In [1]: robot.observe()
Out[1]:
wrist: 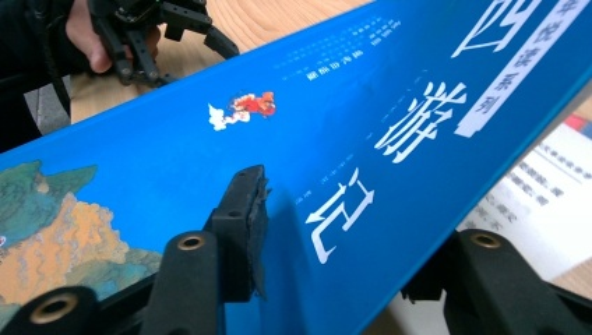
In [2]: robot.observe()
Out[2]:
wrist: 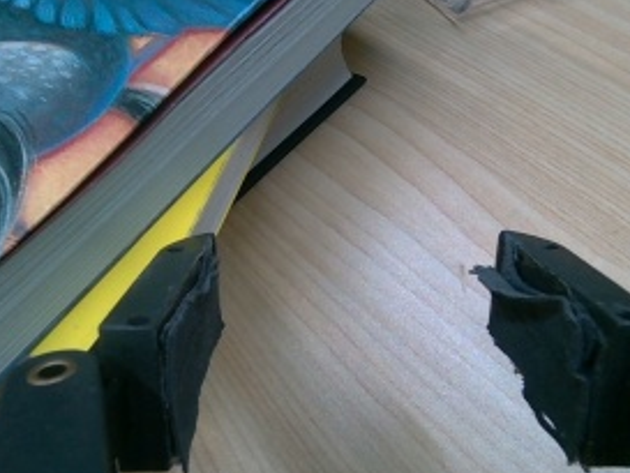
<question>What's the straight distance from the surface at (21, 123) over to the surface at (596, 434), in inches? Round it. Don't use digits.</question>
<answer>four inches</answer>
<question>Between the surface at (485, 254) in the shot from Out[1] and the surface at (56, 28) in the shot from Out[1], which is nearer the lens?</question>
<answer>the surface at (485, 254) in the shot from Out[1]</answer>
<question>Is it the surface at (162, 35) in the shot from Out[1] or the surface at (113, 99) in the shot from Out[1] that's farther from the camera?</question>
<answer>the surface at (162, 35) in the shot from Out[1]</answer>
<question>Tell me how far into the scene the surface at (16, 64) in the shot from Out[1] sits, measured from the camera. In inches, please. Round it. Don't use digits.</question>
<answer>thirteen inches</answer>
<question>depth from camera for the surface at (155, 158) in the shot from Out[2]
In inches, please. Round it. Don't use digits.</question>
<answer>four inches</answer>
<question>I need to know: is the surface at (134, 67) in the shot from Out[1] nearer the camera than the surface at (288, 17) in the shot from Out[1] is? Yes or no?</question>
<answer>yes</answer>
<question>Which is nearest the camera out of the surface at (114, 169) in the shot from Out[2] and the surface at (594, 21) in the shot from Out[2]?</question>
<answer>the surface at (114, 169) in the shot from Out[2]</answer>
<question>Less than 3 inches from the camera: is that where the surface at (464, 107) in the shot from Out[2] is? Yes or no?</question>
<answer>no</answer>
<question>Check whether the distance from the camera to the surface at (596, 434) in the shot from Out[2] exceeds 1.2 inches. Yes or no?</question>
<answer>yes</answer>
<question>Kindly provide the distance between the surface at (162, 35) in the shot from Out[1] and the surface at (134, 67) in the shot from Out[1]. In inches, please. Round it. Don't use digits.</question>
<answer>five inches</answer>
